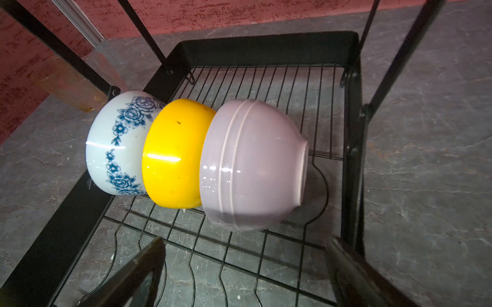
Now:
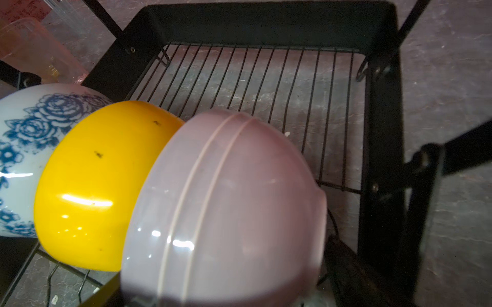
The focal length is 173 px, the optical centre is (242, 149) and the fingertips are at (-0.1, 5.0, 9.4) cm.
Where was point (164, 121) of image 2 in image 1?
[208, 108]
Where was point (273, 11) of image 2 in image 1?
[274, 39]
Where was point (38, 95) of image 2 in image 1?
[131, 96]
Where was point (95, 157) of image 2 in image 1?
[177, 124]
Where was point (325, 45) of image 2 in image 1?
[314, 62]
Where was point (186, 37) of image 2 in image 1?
[208, 62]
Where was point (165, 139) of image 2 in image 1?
[211, 117]
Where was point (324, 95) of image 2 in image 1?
[316, 98]
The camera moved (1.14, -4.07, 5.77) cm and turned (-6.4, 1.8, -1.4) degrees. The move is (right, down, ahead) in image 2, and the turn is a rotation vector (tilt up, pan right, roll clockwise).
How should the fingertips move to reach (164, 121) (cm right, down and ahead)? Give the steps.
Match in image 1: (208, 108)
Lens distortion: small
Corrected for the turn = (208, 108) rotated by (6.4, -1.8, 1.4) degrees = (202, 86)
Shift in x = 202 - 164 = 38 px
Pixels from centre = 202 - 242 = -40 px
Depth = (focal length * move right - pixels from centre * move ahead) / shift = (173 * 1.14 - (-40) * 5.77) / 38 = (197.22 - (-230.8)) / 38 = 428.02 / 38 = 11.3 cm
Right of the camera = (x - centre x) * depth / focal length = (164 - 242) * 11.3 / 173 = -5.1 cm
Down from the camera = (y - centre y) * depth / focal length = (121 - 149) * 11.3 / 173 = -1.8 cm
Offset = (right, down, depth) - fingertips = (-5.1, -1.8, 11.3) - (-0.1, 5.0, 9.4) = (-5.0, -6.8, 1.9) cm
Would closing now pinch that exact spot? no
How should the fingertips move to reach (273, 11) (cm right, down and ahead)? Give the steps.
Match in image 1: (274, 39)
Lens distortion: small
Corrected for the turn = (274, 39) rotated by (6.4, -1.8, 1.4) degrees = (274, 11)
Shift in x = 274 - 273 = 1 px, too small to triangulate
Estimated depth ≈ 18.5 cm
Right of the camera ≈ 3.3 cm
Down from the camera ≈ -13.8 cm
Offset = (right, down, depth) - fingertips = (3.3, -13.8, 18.5) - (-0.1, 5.0, 9.4) = (3.4, -18.8, 9.1) cm
Would closing now pinch that exact spot? no
